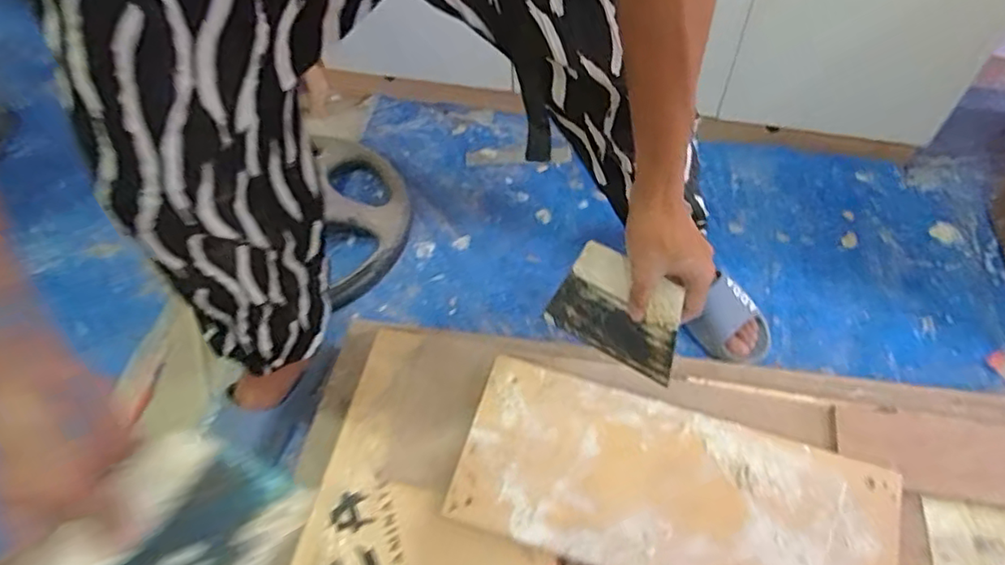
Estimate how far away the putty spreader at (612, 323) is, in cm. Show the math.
Edge pixels: (546, 307), (670, 376)
Real size ≈ 13.8 cm
Size in the image = √((670 - 546)² + (376 - 307)²) = 142 px
Focal length ≈ 600 px
Distance from the camera = focal length · real size / size in the image = 600 · 13.8 / 142 = 58.3 cm
